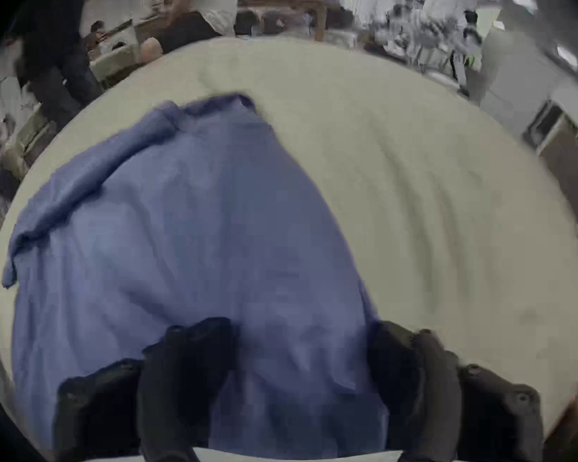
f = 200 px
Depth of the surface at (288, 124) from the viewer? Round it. About 19 cm.
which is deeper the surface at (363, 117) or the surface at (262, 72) The surface at (262, 72).
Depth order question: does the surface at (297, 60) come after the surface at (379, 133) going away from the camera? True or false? True.
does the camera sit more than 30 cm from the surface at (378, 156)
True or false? False.
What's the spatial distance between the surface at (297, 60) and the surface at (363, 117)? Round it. About 28 cm.
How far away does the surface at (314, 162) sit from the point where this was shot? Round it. About 16 cm.
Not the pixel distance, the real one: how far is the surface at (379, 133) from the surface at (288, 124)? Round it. About 10 cm.
